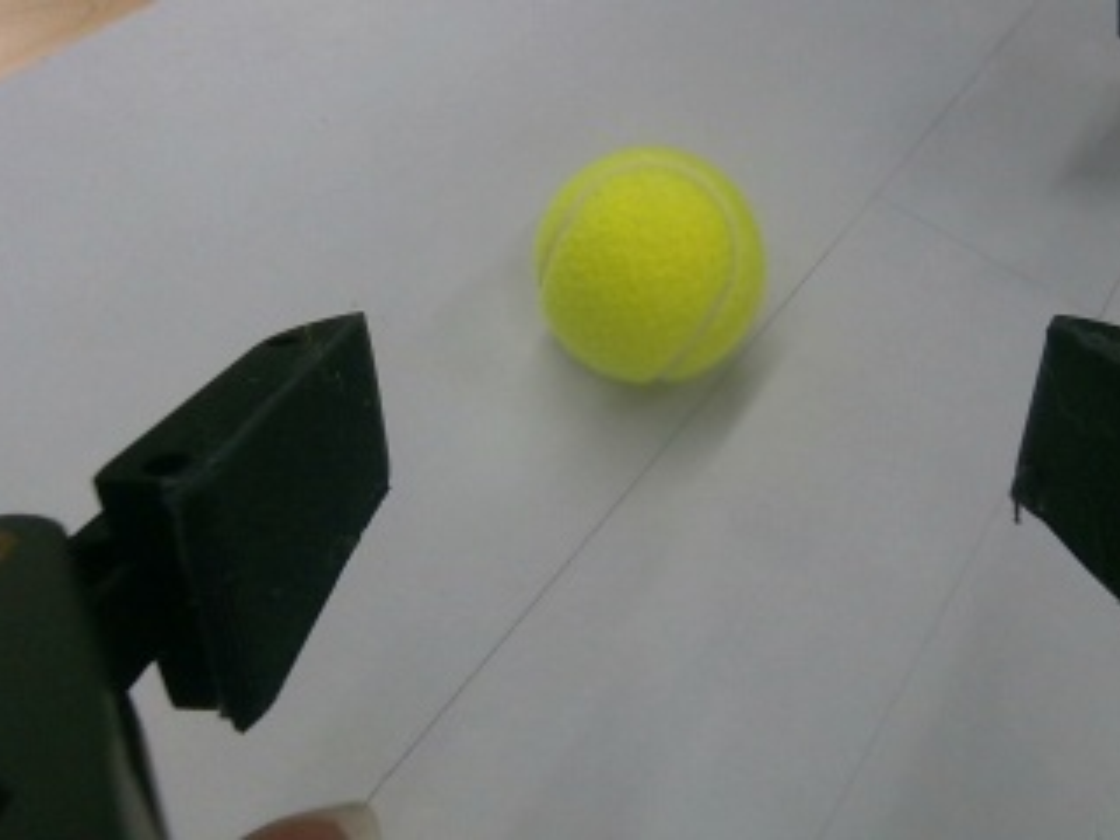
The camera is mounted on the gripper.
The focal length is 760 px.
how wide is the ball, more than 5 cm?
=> yes
